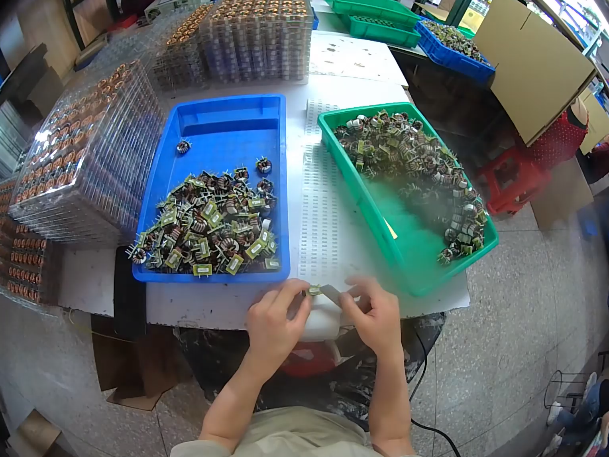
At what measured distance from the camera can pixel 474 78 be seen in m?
0.736

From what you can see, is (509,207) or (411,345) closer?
(411,345)

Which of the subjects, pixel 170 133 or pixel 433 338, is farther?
pixel 433 338

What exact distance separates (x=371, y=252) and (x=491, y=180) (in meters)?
1.585

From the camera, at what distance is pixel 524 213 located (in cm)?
142.0

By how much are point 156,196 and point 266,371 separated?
1.122 feet

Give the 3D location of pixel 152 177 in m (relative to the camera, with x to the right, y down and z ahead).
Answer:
(-0.264, -0.089, 0.360)

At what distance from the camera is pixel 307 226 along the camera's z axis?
0.417 metres

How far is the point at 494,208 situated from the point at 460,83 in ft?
2.980

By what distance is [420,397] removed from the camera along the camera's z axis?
0.899m

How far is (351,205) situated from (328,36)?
701 mm

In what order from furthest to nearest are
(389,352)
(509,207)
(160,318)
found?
(509,207) > (160,318) > (389,352)

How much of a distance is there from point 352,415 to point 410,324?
0.257 m

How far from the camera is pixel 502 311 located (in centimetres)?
110.5

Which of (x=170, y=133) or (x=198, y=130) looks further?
(x=198, y=130)

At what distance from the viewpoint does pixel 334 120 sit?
0.455 m

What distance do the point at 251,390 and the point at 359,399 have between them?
0.264m

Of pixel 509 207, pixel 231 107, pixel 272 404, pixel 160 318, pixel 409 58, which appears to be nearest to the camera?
pixel 160 318

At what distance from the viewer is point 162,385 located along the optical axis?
28.09 inches

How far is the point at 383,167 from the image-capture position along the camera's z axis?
45.5 cm

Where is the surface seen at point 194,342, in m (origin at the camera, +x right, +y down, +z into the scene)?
(-0.245, 0.247, 0.457)

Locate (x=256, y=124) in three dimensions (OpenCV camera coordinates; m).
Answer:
(-0.105, -0.225, 0.491)

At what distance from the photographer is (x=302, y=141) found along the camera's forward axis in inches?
18.97
